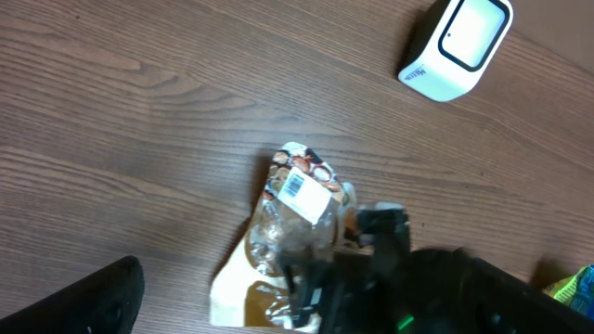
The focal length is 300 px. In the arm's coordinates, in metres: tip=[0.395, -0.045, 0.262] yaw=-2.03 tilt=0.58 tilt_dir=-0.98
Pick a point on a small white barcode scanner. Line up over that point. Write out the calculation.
Small white barcode scanner: at (462, 27)
Spot straight below the gripper: (226, 203)
Offset right in the picture ~ 0.268 m
Offset up in the picture ~ 0.217 m
Picture right, in the arm's axes = (cos(yaw), sin(yaw)) = (cos(-2.03), sin(-2.03)) = (-0.443, -0.896)
Picture up, in the arm's axes = (-sin(yaw), cos(yaw)) = (0.896, -0.443)
Move = offset right * picture right + offset up * picture up = 0.268 * (-0.443, -0.896) + 0.217 * (0.896, -0.443) = (0.076, -0.336) m
New position = tip + move = (0.395, -0.045) + (0.076, -0.336) = (0.471, -0.381) m
Length of the move = sqrt(0.076**2 + (-0.336)**2) = 0.344 m
Lined up before moving (within 0.02 m)? 0.344 >= 0.02, so no
